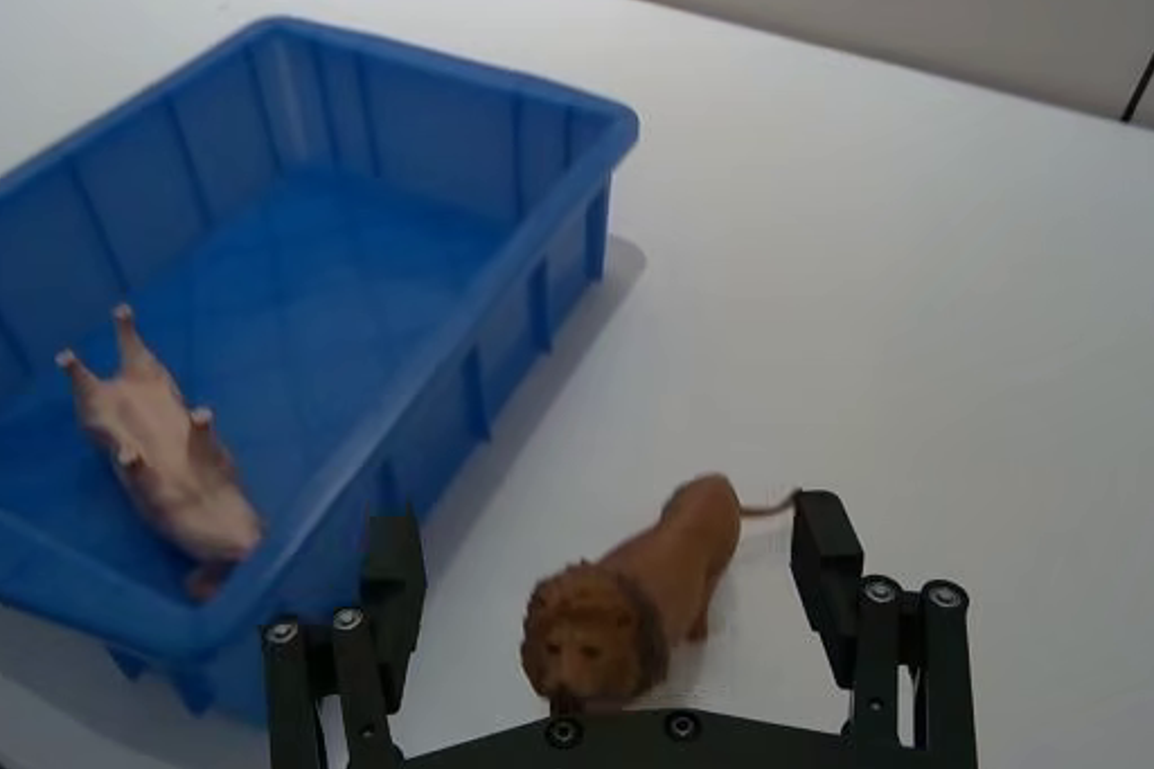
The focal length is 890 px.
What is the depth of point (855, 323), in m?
0.362
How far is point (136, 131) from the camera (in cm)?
33.1
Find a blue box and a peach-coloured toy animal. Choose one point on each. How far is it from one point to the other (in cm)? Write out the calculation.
Blue box: pixel (348, 226), depth ~ 39.1 cm
Peach-coloured toy animal: pixel (172, 463), depth ~ 25.7 cm
Gap across the image ~ 8.2 cm
Depth gap = 39.1 - 25.7 = 13.4 cm
Straight-line distance = sqrt(gap across the image**2 + depth gap**2) = sqrt(8.2**2 + 13.4**2) = 15.7 cm
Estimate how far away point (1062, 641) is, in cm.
26.3
